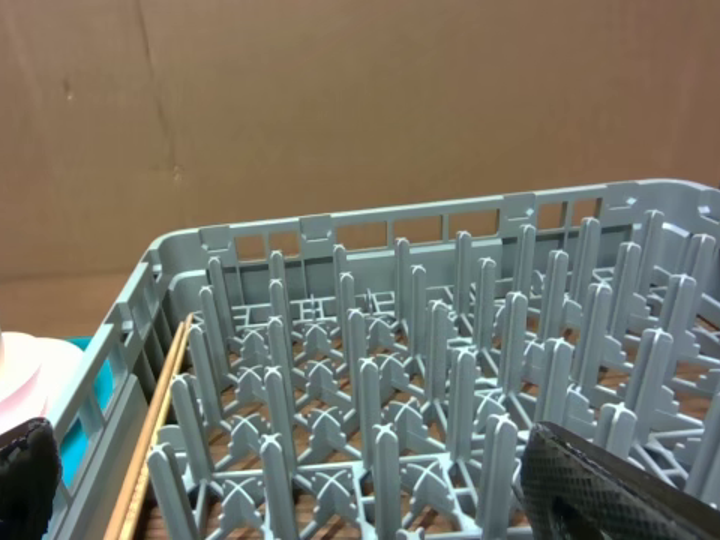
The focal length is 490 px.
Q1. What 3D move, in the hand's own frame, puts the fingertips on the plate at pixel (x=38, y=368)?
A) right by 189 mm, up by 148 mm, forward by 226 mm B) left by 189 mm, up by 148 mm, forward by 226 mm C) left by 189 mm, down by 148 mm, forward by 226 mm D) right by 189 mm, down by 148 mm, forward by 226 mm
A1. C)

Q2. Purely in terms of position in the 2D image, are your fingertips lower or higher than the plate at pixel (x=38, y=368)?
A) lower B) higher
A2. A)

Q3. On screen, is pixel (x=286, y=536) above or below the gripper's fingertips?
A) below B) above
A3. A)

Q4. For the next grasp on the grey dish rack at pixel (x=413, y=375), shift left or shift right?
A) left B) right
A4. B)

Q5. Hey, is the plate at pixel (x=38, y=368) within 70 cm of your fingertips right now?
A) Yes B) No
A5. A)

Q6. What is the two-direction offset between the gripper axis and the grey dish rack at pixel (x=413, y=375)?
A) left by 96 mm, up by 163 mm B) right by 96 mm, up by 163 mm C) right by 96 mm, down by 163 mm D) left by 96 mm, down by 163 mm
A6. C)

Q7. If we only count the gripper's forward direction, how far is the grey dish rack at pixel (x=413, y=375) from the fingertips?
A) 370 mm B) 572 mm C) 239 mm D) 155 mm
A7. C)

